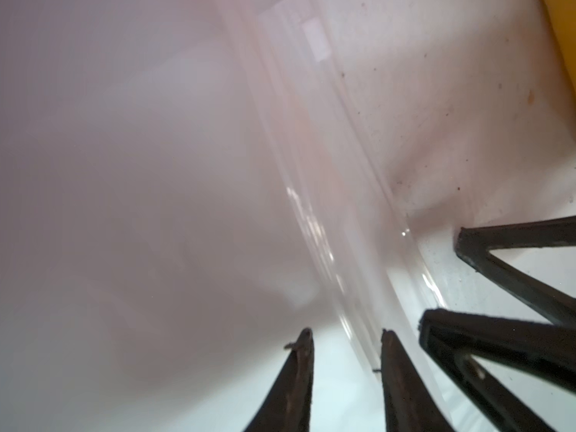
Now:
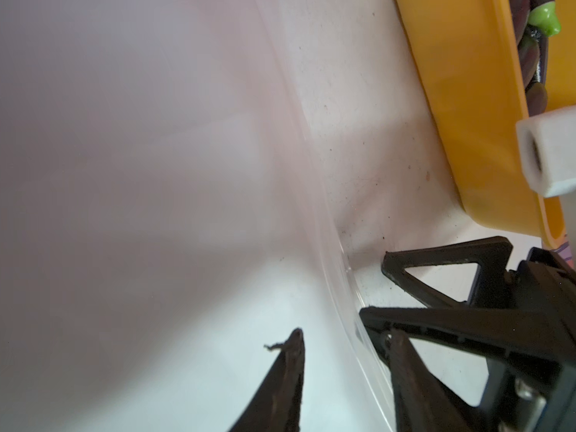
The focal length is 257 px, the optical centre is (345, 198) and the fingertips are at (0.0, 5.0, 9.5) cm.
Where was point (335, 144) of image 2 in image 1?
[381, 61]
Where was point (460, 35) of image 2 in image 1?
out of view
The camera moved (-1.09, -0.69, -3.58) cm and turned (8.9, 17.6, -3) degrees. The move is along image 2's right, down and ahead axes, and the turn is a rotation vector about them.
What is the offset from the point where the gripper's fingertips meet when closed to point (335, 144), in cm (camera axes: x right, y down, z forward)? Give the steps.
Same point in image 1: (381, 61)
Lens distortion: small
Without the rotation = (381, 61) rotated by (-8.9, -17.6, 3) degrees = (307, 109)
Parallax in y = 109 - 144 = -35 px
Pixels from centre = 109 - 198 = -89 px
Depth = (focal length * move down - pixels from centre * move ahead) / parallax = (257 * (-0.69) - (-89) * (-3.58)) / (-35) = (-177.33 - 318.62) / (-35) = -495.95 / (-35) = 14.2 cm
Right of the camera: about -0.6 cm
Down from the camera: about -2.8 cm
Offset = (right, down, depth) - fingertips = (-0.6, -2.8, 14.2) - (0.0, 5.0, 9.5) = (-0.6, -7.8, 4.7) cm
If I closed now, would that point be between the fingertips? no
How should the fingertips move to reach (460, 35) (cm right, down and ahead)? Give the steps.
Same point in image 1: out of view, so can't triangulate
Depth by eye: about 15.9 cm
Right of the camera: about 7.2 cm
Down from the camera: about -9.5 cm
Offset = (right, down, depth) - fingertips = (7.2, -9.5, 15.9) - (0.0, 5.0, 9.5) = (7.2, -14.5, 6.4) cm
If I closed now, would that point be between the fingertips? no
